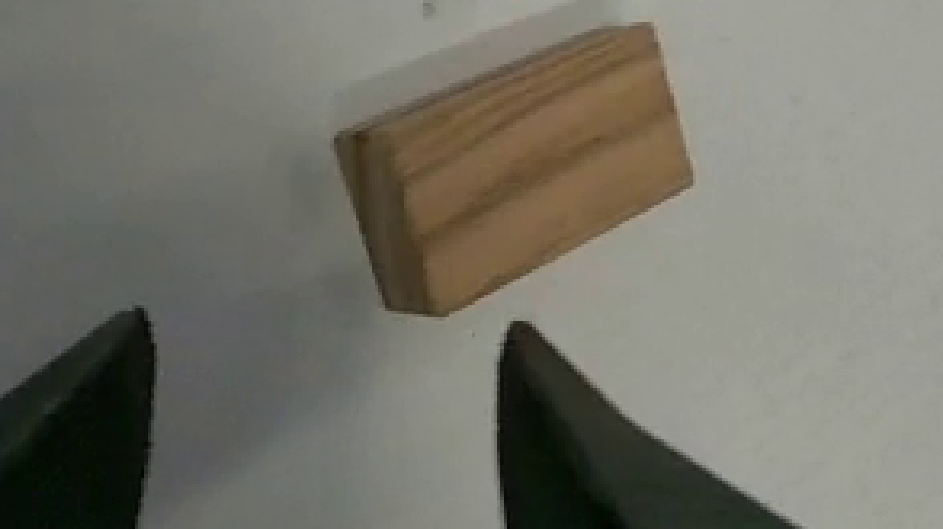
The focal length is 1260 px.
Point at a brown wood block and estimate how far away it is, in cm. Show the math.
Position in the image: (482, 181)
Endpoints: (483, 78), (556, 256)
Size in the image = √((556 − 483)² + (256 − 78)²) = 192 px
True size ≈ 3.1 cm
Distance from the camera = focal length × true size / size in the image = 1260 × 3.1 / 192 = 20.3 cm
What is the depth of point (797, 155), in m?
0.25
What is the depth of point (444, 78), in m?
0.21
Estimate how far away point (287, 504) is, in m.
0.19
